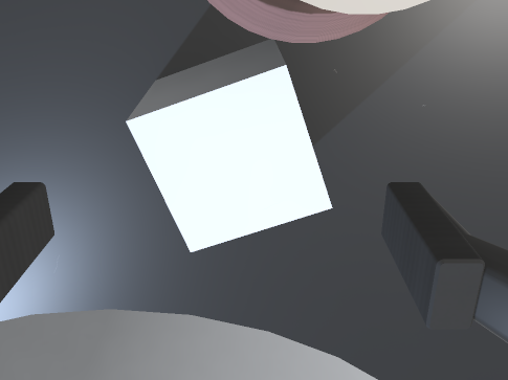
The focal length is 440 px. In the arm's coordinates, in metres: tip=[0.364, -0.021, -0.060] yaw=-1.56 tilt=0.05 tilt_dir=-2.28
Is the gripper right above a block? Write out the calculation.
Block: pixel (229, 147)
Where the gripper would land: (220, 166)
Gap right in the picture: about 0.003 m
Gap up in the picture: about 0.006 m
Picture right, in the arm's axes = (cos(yaw), sin(yaw)) = (cos(-1.56), sin(-1.56)) = (0.011, -1.000)
Picture up, in the arm's axes = (-sin(yaw), cos(yaw)) = (1.000, 0.011)
Move = gap right * picture right + gap up * picture up = 0.003 * (0.011, -1.000) + 0.006 * (1.000, 0.011) = (0.006, -0.003) m
Goal = tip + move = (0.364, -0.021) + (0.006, -0.003) = (0.370, -0.024) m
Distance to move = sqrt(0.006^2 + (-0.003)^2) = 0.007 m
Lined up (within 0.02 m)? 0.007 < 0.02, so yes
